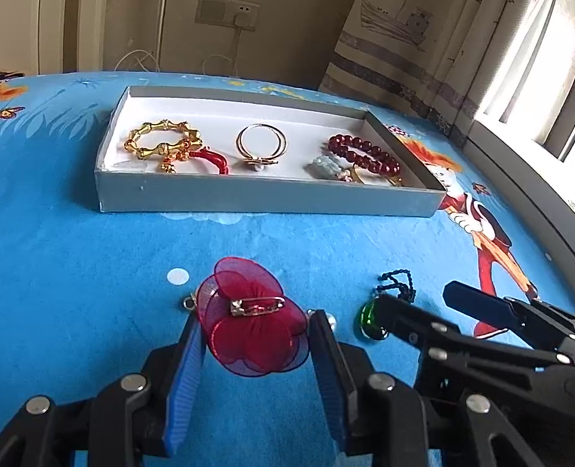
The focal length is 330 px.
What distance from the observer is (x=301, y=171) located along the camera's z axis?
290mm

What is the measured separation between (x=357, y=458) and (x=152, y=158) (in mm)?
251

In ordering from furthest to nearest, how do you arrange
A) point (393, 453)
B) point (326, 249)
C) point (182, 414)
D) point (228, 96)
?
point (228, 96) > point (326, 249) > point (182, 414) > point (393, 453)

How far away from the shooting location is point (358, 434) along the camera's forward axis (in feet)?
0.215

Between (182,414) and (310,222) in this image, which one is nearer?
(182,414)

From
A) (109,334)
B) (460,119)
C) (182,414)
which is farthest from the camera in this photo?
(460,119)

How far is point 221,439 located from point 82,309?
97 millimetres

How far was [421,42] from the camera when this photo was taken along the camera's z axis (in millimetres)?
612

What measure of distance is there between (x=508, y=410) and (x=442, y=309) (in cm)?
14.2

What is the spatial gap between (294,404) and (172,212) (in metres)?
0.145

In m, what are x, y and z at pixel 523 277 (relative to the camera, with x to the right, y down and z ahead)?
(0.253, 0.044, 0.282)

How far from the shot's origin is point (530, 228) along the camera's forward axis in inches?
14.87

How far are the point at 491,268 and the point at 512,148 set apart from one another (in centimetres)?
26.1

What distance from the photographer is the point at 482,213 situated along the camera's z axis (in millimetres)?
351

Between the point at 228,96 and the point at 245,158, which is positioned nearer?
the point at 245,158

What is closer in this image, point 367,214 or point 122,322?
point 122,322

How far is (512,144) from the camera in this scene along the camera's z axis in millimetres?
440

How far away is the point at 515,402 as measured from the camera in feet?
0.258

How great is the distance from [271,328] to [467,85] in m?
0.563

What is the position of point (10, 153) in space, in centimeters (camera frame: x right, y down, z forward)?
(-24.7, -7.5, 21.3)

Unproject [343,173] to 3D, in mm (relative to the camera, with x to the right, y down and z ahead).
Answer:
(49, -52, 277)

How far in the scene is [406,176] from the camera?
1.076 feet

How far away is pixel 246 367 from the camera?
0.110 meters
